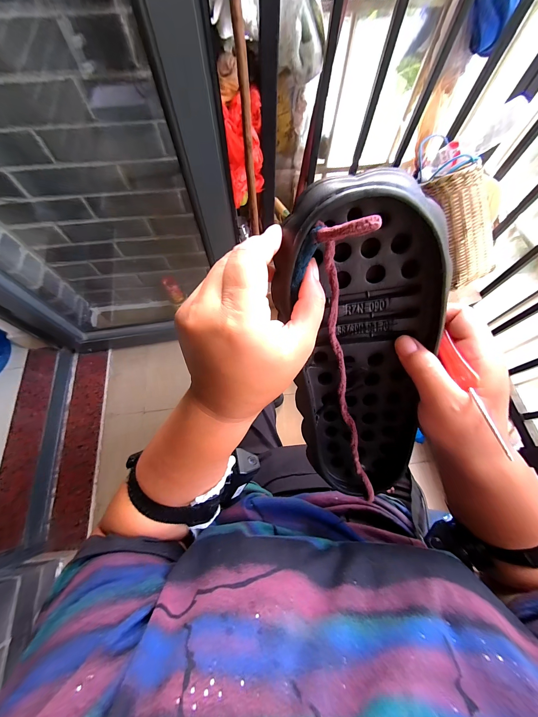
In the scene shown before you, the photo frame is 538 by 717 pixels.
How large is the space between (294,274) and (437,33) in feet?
3.316

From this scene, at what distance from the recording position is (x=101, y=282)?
1101 mm

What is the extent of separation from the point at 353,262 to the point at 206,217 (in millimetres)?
521

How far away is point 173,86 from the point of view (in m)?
0.381

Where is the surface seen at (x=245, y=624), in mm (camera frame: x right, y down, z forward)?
(-14, 161, 155)

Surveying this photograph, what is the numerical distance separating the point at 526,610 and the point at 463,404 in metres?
0.210

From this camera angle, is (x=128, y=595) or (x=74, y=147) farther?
(x=74, y=147)

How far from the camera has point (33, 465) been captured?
0.910 m

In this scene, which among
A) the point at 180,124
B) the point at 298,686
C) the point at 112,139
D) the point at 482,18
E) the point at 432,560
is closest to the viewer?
the point at 298,686

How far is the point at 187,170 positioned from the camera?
0.496 meters

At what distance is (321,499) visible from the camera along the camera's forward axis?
30.6 centimetres

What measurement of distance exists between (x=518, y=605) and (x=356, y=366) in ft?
0.842

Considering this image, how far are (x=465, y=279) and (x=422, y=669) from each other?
885 millimetres

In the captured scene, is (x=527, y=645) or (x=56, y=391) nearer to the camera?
(x=527, y=645)

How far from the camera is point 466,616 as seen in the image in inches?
6.71

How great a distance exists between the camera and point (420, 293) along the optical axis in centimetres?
17.9

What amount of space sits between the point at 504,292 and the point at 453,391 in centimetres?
104.6

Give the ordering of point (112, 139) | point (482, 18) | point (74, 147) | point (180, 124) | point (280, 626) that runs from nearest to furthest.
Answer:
point (280, 626), point (180, 124), point (482, 18), point (74, 147), point (112, 139)

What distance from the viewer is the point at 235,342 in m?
0.132

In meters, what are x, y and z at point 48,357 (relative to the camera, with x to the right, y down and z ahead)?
(-0.903, -0.005, 1.049)

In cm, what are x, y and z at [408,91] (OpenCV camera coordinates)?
(41.5, -79.6, 76.2)

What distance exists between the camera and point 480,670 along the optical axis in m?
0.151

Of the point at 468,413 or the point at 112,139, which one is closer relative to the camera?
the point at 468,413
